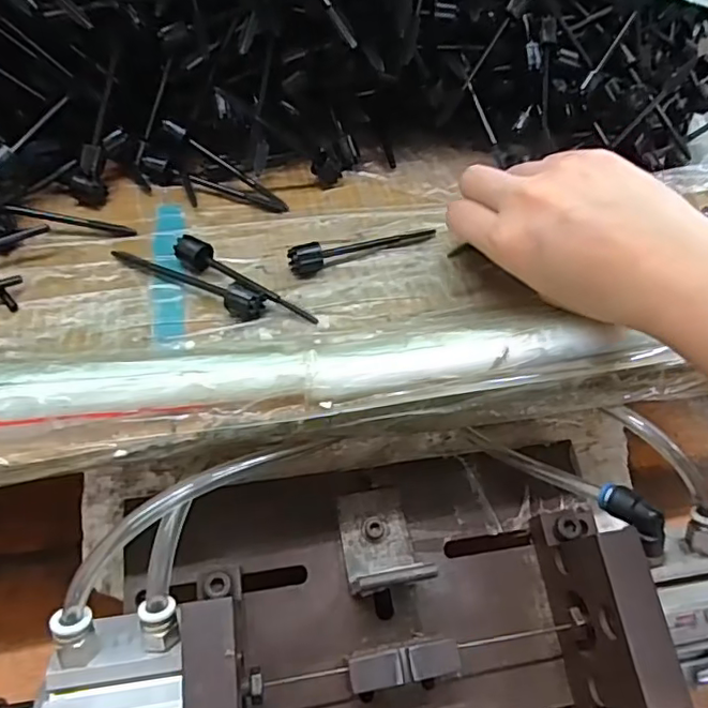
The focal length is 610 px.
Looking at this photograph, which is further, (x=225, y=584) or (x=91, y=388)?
(x=225, y=584)

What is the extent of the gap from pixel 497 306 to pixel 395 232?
8.0 cm

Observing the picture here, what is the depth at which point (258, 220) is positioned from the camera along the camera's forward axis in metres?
0.352

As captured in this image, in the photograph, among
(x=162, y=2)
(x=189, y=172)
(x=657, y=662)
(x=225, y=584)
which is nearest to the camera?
(x=657, y=662)

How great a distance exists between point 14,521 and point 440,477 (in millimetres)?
262

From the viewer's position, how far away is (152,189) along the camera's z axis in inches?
14.24

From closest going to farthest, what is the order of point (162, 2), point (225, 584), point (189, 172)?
point (225, 584)
point (162, 2)
point (189, 172)

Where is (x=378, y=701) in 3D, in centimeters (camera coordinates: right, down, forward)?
(1.2, 16.5, 28.9)

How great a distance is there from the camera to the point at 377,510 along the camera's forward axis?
32.0 centimetres

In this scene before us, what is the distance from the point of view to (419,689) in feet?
0.961

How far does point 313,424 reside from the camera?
0.263 meters

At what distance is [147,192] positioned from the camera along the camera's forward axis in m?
0.361

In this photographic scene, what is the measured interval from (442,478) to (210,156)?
0.229m

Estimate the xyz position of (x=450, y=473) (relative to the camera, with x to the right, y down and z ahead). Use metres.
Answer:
(0.054, 0.067, 0.338)

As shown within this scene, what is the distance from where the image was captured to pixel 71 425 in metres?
0.246

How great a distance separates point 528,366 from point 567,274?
0.045m

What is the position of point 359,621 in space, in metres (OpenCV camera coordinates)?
(0.003, 0.133, 0.302)

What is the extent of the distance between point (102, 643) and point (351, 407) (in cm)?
13.5

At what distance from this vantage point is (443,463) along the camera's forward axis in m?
0.340

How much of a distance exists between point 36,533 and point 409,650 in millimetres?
245

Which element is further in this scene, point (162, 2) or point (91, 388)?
point (162, 2)

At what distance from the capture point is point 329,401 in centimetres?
26.2

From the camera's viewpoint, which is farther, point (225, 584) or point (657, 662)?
point (225, 584)
